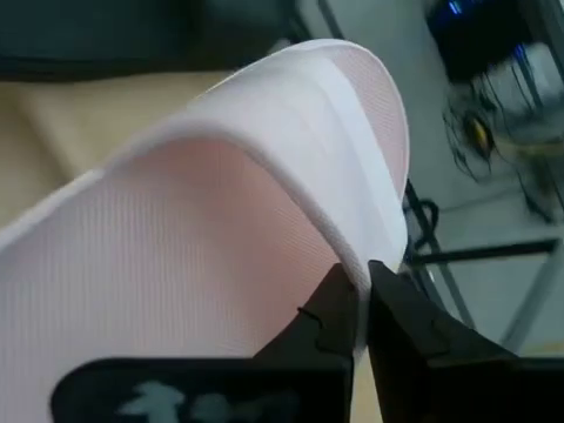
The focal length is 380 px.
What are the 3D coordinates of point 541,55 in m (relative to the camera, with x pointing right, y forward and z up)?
(1.568, 2.137, 0.946)

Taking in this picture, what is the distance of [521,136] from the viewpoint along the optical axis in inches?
93.17

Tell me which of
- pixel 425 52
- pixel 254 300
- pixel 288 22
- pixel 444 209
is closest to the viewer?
pixel 254 300

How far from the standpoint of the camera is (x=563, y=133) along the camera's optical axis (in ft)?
7.799

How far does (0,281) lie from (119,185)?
0.040 meters

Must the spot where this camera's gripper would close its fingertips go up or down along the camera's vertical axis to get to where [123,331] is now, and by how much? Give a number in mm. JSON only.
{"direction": "down", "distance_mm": 21}

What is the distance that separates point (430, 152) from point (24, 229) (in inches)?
77.85

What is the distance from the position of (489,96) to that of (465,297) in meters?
1.338

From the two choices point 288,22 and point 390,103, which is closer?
point 390,103

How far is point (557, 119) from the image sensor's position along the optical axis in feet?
7.318

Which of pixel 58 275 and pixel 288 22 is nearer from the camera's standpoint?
pixel 58 275

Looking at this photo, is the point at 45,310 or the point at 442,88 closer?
the point at 45,310

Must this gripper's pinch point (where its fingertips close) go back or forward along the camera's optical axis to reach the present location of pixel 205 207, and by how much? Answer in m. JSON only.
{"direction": "forward", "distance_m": 0.025}

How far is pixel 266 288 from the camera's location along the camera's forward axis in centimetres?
13.8

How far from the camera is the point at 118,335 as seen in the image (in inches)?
5.09

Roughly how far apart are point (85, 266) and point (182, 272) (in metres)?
0.029

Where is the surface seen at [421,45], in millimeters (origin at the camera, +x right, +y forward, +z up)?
(792, 2081, 946)

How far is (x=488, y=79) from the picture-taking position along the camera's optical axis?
226.7 cm

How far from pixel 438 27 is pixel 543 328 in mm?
1852

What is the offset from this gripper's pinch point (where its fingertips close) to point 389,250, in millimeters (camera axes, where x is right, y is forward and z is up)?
(15, 18, 6)

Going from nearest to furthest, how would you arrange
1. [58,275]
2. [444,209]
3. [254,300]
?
[58,275], [254,300], [444,209]

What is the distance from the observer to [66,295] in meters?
0.120

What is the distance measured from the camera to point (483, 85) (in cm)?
226.8

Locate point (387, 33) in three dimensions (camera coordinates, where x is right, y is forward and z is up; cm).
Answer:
(55.0, 192.9, 92.9)

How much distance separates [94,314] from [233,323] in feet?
0.146

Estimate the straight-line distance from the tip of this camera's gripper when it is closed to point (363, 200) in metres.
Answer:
0.025

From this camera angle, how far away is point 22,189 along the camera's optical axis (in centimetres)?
24.7
